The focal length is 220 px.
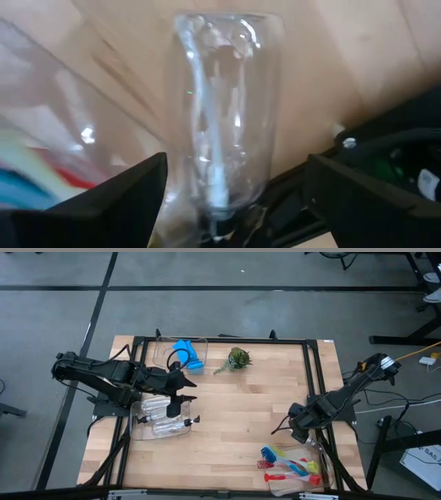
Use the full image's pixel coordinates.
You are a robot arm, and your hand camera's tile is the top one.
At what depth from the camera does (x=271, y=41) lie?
0.478 ft

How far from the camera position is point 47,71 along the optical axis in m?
0.182

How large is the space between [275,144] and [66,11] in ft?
0.622

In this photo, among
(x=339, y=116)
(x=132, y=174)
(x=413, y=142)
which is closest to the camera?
(x=132, y=174)

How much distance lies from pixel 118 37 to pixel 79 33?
0.033 meters

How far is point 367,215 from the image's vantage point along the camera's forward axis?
0.236 ft

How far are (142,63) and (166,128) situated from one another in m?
0.055

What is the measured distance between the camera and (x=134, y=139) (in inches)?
7.72

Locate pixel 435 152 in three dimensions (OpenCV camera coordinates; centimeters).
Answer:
(13.3, 1.8, 13.6)

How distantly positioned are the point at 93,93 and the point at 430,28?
0.251 metres

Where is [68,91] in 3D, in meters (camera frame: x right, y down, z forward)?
(-0.128, -0.027, 0.186)

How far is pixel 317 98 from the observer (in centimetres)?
16.8

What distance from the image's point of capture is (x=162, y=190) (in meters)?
0.094

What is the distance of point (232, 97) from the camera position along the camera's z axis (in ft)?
0.497

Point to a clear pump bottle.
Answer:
[224,117]

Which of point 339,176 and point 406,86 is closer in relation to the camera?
point 339,176

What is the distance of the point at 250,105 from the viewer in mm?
154

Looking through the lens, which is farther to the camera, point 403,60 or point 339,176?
point 403,60
